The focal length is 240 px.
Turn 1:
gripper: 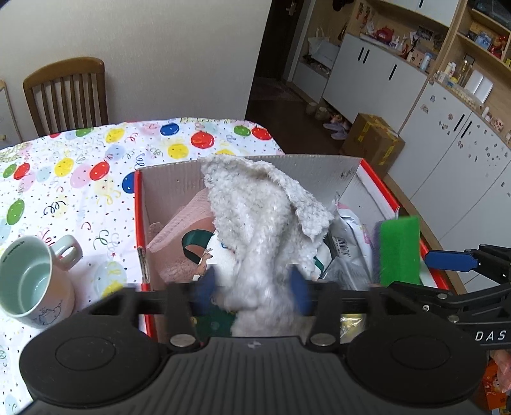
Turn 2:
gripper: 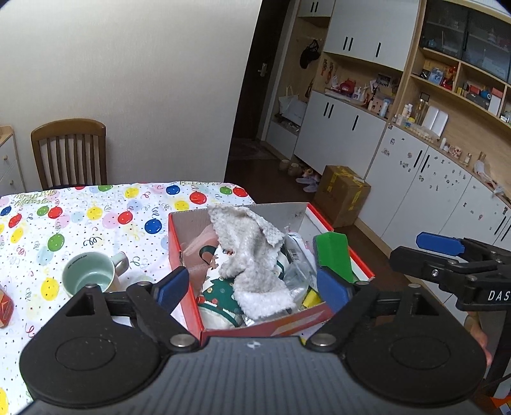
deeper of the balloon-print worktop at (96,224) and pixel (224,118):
pixel (224,118)
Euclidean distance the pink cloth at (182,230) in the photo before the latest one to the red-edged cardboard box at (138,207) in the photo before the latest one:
41 mm
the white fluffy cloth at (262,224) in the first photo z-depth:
157 mm
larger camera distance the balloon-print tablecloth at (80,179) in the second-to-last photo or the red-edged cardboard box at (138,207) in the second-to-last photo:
the balloon-print tablecloth
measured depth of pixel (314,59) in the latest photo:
2437 mm
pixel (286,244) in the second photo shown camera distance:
371 mm
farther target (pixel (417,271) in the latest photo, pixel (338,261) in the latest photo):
pixel (338,261) in the latest photo
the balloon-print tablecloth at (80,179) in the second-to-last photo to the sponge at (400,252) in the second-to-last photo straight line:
422 mm
